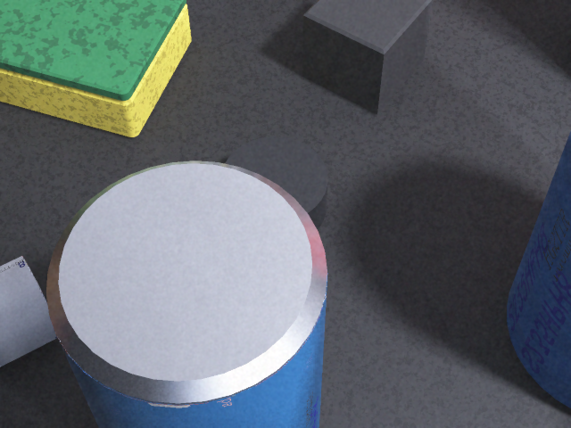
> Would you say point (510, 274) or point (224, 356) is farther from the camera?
point (510, 274)
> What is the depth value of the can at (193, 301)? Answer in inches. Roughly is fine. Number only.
9
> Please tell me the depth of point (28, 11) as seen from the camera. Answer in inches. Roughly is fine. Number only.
16
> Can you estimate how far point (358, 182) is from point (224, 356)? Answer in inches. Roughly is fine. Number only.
7
